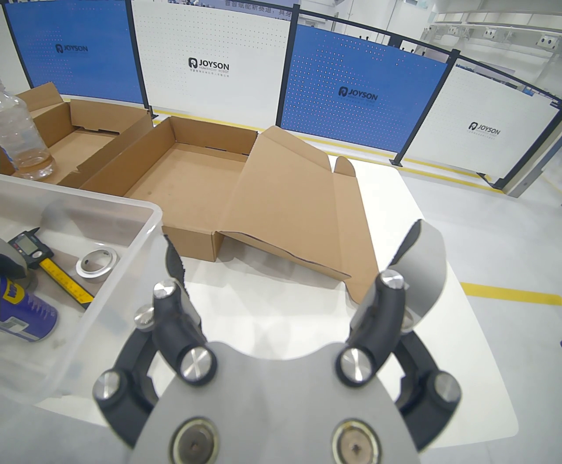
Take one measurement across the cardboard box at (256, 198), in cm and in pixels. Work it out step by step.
Real size ≈ 48.0 cm
Edges: (112, 160), (368, 228)
Apparent size = sqrt((368 - 112)^2 + (228 - 160)^2) = 265 px
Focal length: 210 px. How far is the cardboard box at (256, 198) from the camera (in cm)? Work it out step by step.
Depth = focal length * real size / apparent size = 210 * 48.0 / 265 = 38.0 cm
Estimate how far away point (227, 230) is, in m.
0.272
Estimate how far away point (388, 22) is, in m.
2.071
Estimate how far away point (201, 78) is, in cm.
210.1
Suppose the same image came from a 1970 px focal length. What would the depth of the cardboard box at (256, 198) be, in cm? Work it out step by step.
Depth = focal length * real size / apparent size = 1970 * 48.0 / 265 = 356.8 cm
